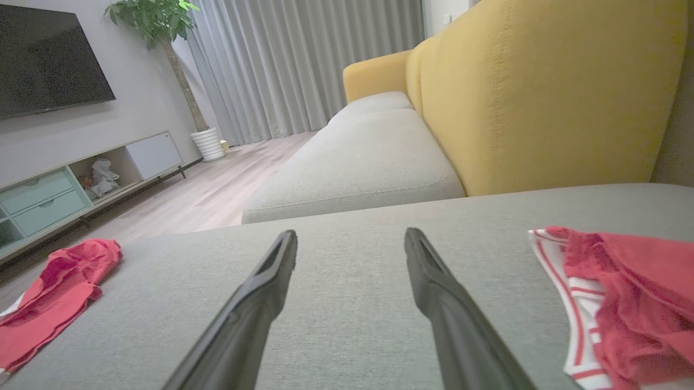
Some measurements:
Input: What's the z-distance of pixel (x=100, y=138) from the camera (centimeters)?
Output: Its depth is about 228.3cm.
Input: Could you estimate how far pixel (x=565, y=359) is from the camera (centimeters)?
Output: Somewhere near 17.1cm.
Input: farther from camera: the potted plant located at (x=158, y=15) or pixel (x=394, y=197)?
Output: It would be the potted plant located at (x=158, y=15).
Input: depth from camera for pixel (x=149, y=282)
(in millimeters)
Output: 368mm from the camera.
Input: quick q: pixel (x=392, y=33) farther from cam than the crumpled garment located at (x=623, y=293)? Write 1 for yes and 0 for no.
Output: 1
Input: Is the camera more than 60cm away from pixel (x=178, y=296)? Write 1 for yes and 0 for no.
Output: 0
